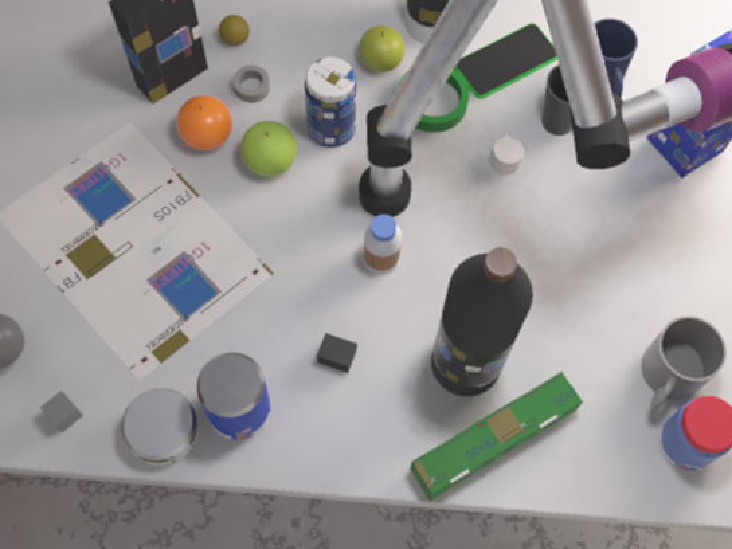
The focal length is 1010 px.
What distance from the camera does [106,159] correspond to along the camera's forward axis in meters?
1.352

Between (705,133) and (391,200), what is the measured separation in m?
0.407

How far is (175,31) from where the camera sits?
1.296 m

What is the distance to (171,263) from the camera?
1295mm

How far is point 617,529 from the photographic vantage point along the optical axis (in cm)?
180.8

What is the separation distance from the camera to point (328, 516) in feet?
5.943

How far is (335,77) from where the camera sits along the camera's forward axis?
49.67 inches

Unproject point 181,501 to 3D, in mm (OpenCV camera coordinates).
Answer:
(-324, 401, 1818)

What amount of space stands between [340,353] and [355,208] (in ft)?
0.695

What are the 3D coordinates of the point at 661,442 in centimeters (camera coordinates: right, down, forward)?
(35.5, 20.2, 120.2)

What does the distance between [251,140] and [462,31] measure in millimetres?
403

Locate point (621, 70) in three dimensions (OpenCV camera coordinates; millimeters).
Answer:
(338, -271, 1323)

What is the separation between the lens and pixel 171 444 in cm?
116.9

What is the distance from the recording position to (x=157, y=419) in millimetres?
1181

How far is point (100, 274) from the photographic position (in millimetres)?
1287

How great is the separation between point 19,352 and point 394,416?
0.446m

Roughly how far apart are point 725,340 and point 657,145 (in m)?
0.285

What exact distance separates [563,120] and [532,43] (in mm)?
159
